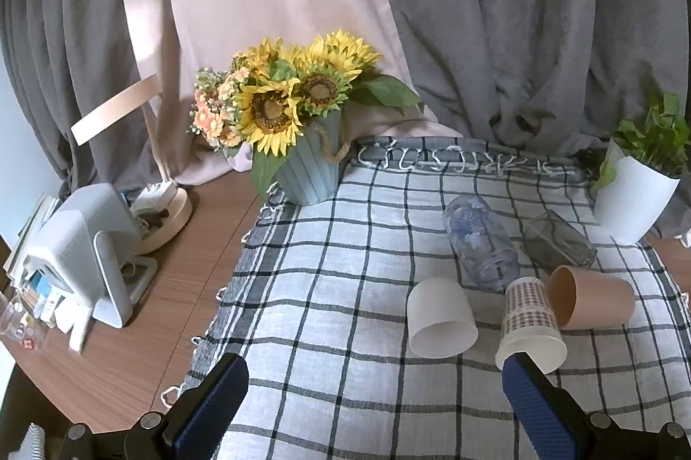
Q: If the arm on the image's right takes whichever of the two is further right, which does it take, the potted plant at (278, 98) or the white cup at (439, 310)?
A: The white cup.
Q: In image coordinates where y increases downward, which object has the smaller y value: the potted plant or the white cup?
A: The potted plant.
